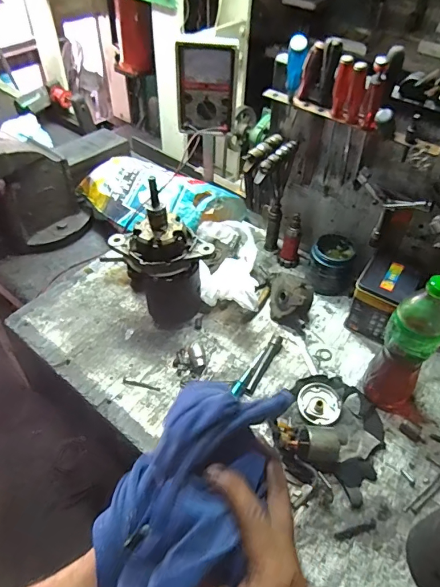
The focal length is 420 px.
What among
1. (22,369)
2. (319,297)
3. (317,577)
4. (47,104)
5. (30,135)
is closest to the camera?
(317,577)

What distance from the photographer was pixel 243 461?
32.8 cm

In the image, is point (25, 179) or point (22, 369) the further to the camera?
point (22, 369)

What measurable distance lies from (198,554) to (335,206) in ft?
2.399

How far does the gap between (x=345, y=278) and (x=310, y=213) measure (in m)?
0.165

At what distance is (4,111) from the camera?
62.26 inches

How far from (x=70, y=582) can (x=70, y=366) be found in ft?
1.597

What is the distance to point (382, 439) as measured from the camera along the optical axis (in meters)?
0.680

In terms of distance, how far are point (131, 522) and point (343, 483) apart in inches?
16.43

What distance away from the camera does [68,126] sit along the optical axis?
143.8 cm

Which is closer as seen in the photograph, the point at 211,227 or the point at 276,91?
the point at 276,91

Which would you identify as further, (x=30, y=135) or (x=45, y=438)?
(x=45, y=438)

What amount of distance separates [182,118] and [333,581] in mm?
858

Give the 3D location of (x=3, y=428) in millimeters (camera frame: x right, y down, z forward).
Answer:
(-820, 512, 1571)

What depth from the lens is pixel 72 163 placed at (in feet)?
3.357

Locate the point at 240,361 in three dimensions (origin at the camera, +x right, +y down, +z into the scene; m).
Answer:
(0.040, 0.129, 0.792)

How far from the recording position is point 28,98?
4.607 ft

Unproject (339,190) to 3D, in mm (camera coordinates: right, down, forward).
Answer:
(239, -206, 828)

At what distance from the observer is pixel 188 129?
898 millimetres

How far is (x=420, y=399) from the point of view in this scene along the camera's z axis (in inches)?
29.21

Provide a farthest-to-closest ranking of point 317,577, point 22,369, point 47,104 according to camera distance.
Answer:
point 22,369 → point 47,104 → point 317,577

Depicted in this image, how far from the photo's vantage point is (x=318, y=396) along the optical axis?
716 mm

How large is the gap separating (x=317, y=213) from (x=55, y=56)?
1.281m
